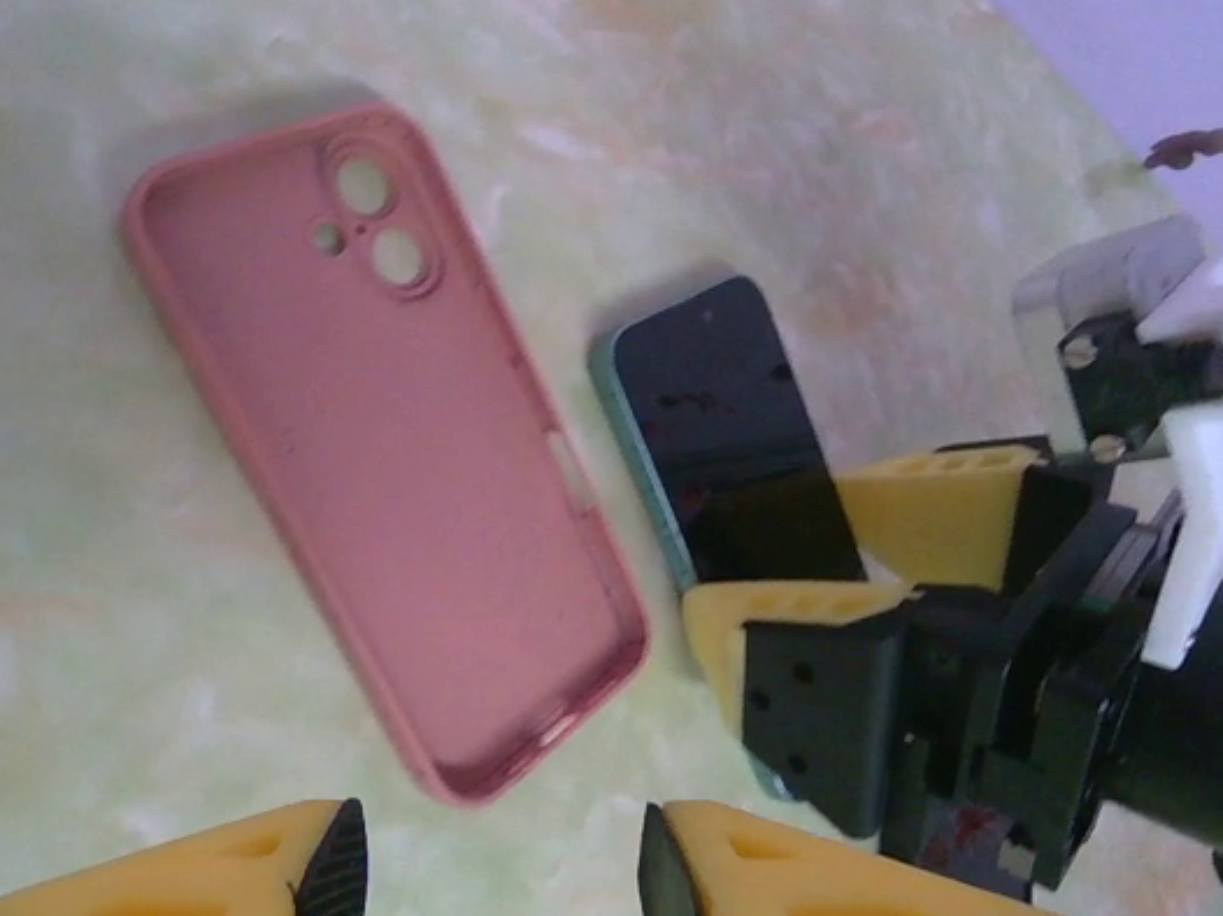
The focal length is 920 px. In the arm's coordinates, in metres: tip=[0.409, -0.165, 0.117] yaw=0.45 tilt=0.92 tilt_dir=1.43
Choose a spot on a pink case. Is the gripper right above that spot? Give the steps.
Pink case: pixel (382, 459)
Going straight down, the gripper lands at: (199, 745)
Gap right in the image ≈ 0.036 m
Gap up in the image ≈ 0.063 m
Image right, in the arm's axes = (cos(yaw), sin(yaw)) = (cos(0.45), sin(0.45)) = (0.900, 0.435)
Image up, in the arm's axes = (-sin(yaw), cos(yaw)) = (-0.435, 0.900)
Move = gap right × image right + gap up × image up = 0.036 × (0.900, 0.435) + 0.063 × (-0.435, 0.900) = (0.005, 0.072) m
Target = tip + move = (0.409, -0.165) + (0.005, 0.072) = (0.414, -0.093) m
Length of the move = √(0.005² + 0.072²) = 0.072 m
Lined up (within 0.02 m)? 0.072 ≥ 0.02, so no
